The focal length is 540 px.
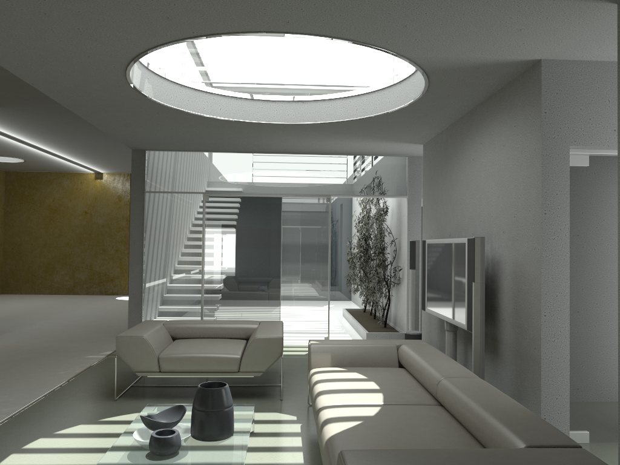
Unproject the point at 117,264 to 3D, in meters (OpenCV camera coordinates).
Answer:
(-5.20, 0.87, 14.47)

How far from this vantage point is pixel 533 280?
3.79 metres

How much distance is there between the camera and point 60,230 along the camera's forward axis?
14.4 meters

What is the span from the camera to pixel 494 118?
179 inches

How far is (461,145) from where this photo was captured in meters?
5.37

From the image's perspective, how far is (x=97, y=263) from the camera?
14.4 metres

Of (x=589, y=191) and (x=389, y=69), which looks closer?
(x=589, y=191)

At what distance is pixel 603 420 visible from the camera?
385cm

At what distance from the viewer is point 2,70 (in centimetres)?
600

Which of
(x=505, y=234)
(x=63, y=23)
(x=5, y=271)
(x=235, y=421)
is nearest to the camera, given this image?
(x=63, y=23)

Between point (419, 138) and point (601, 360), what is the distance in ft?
11.3

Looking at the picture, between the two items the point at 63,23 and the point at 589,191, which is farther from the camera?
the point at 589,191

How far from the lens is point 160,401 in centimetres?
473

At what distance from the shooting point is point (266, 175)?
24.9ft

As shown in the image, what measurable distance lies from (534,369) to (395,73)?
2.79m

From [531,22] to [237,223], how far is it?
5071mm

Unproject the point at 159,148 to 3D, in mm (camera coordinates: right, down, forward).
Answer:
(-2058, -1155, 7345)

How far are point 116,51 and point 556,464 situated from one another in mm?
3511

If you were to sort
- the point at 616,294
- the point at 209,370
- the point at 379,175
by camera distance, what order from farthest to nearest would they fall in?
the point at 379,175, the point at 209,370, the point at 616,294

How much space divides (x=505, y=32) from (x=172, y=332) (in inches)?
160

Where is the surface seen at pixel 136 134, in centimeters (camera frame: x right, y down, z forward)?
(-209, -118, 647)

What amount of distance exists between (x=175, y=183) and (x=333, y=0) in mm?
5088

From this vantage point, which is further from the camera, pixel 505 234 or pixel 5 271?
pixel 5 271
